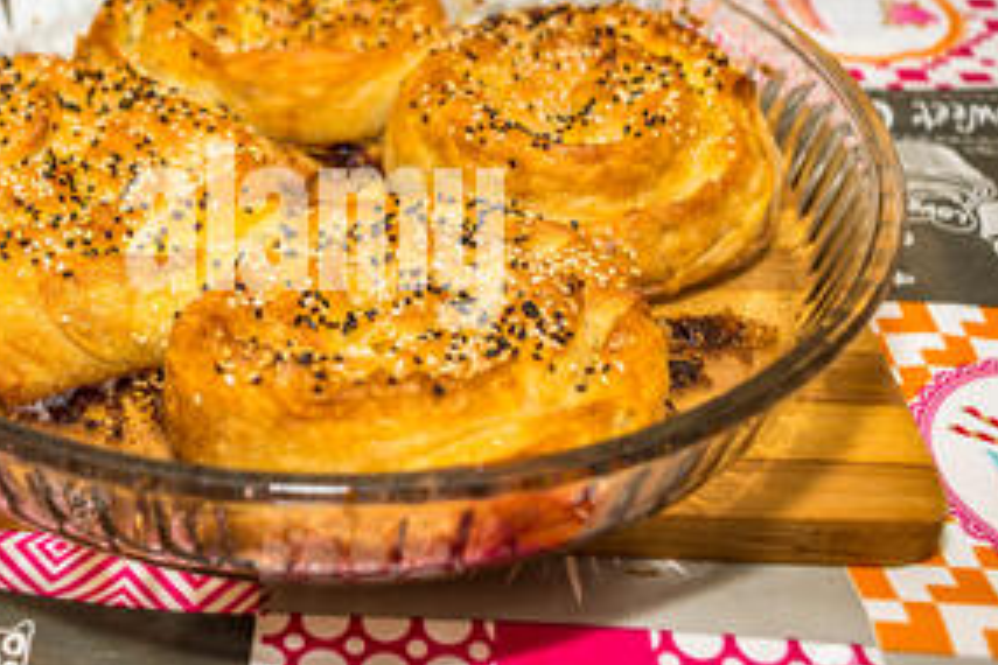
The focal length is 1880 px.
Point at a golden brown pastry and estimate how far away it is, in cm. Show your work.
Location: (418, 362)
Edges: (166, 390), (663, 334)
Size in pixels = sqrt((663 - 166)^2 + (390 - 334)^2) = 500 px
Actual size ≈ 11.8 cm
Distance from the camera = focal length * actual size / size in pixels = 1880 * 11.8 / 500 = 44.4 cm
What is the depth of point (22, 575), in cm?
44.8
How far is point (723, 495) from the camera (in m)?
0.449
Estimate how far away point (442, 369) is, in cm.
43.7
